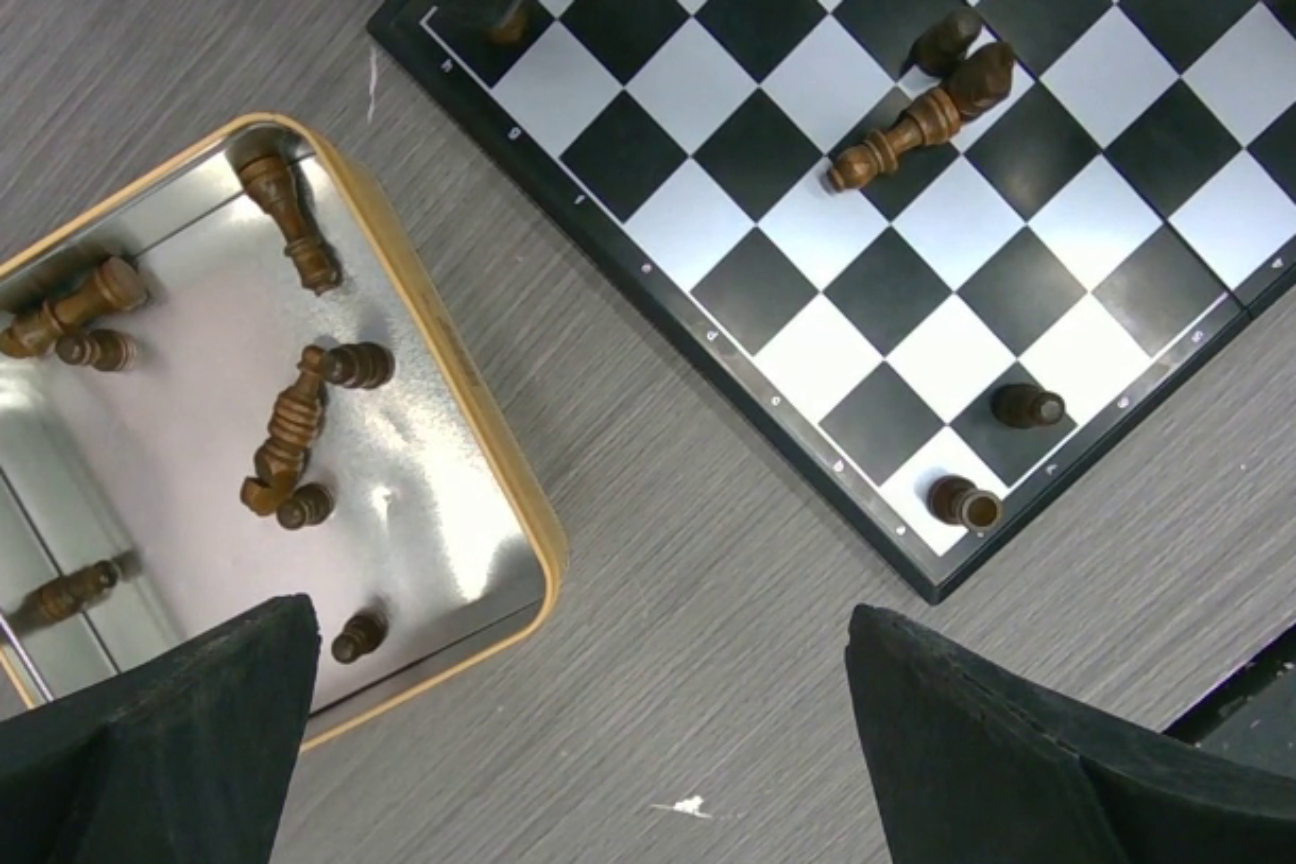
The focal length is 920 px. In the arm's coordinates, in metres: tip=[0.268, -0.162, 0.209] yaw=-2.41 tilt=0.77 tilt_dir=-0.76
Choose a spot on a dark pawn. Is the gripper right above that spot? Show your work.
Dark pawn: at (1022, 404)
Where the gripper would land: (624, 498)
Gap right in the image ≈ 0.133 m
Gap up in the image ≈ 0.035 m
Image right, in the arm's axes = (cos(yaw), sin(yaw)) = (cos(-2.41), sin(-2.41)) = (-0.744, -0.668)
Image up, in the arm's axes = (-sin(yaw), cos(yaw)) = (0.668, -0.744)
Move = gap right · image right + gap up · image up = 0.133 · (-0.744, -0.668) + 0.035 · (0.668, -0.744) = (-0.076, -0.115) m
New position = tip + move = (0.268, -0.162) + (-0.076, -0.115) = (0.192, -0.277) m
Distance to move = √((-0.076)² + (-0.115)²) = 0.138 m
Lined up (within 0.02 m)? 0.138 ≥ 0.02, so no
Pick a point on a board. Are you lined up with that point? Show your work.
Board: at (1073, 245)
Where the gripper would land: (624, 498)
Gap right in the image ≈ 0.150 m
Gap up in the image ≈ 0.088 m
Image right, in the arm's axes = (cos(yaw), sin(yaw)) = (cos(-2.41), sin(-2.41)) = (-0.744, -0.668)
Image up, in the arm's axes = (-sin(yaw), cos(yaw)) = (0.668, -0.744)
Move = gap right · image right + gap up · image up = 0.150 · (-0.744, -0.668) + 0.088 · (0.668, -0.744) = (-0.053, -0.166) m
New position = tip + move = (0.268, -0.162) + (-0.053, -0.166) = (0.215, -0.328) m
Distance to move = √((-0.053)² + (-0.166)²) = 0.174 m
Lined up (within 0.02 m)? 0.174 ≥ 0.02, so no
